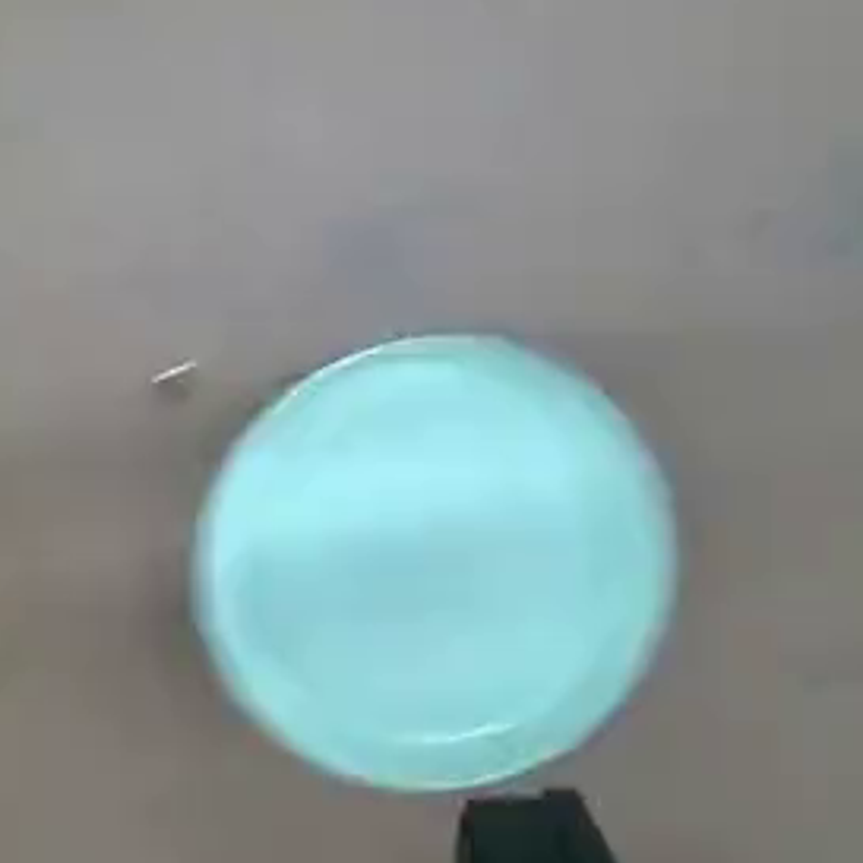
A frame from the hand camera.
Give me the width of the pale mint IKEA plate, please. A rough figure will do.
0.19 m
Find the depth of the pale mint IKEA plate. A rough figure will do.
0.50 m
